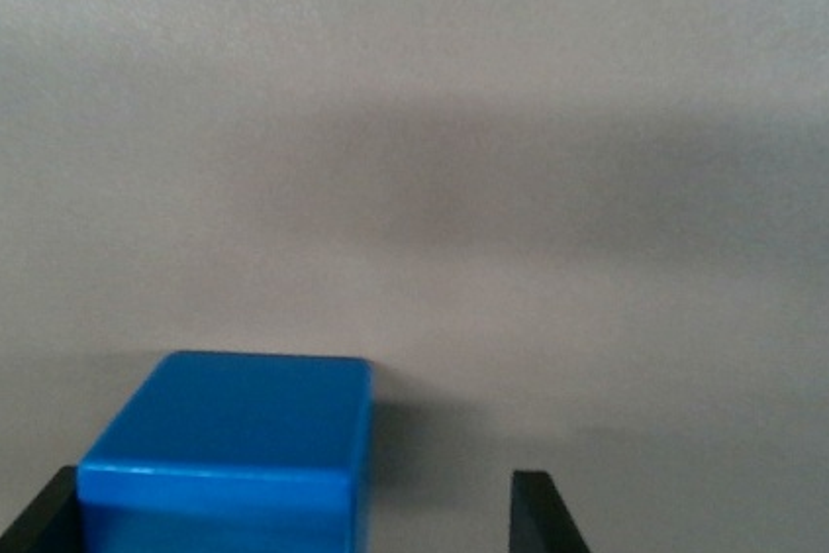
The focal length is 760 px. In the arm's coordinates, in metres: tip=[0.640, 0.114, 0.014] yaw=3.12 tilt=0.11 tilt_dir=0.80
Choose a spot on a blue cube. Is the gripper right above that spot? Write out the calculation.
Blue cube: pixel (226, 520)
Spot straight below the gripper: (313, 494)
Offset right in the picture: about -0.010 m
Offset up in the picture: about 0.015 m (measured in the arm's xy plane; from this camera angle, the point appears below the landing spot)
Picture right, in the arm's axes = (cos(yaw), sin(yaw)) = (cos(3.12), sin(3.12)) = (-1.000, 0.022)
Picture up, in the arm's axes = (-sin(yaw), cos(yaw)) = (-0.022, -1.000)
Move = offset right * picture right + offset up * picture up = -0.010 * (-1.000, 0.022) + 0.015 * (-0.022, -1.000) = (0.010, -0.015) m
New position = tip + move = (0.640, 0.114) + (0.010, -0.015) = (0.650, 0.099) m
Length of the move = sqrt(0.010^2 + (-0.015)^2) = 0.018 m
Lined up (within 0.02 m)? 0.018 < 0.02, so yes
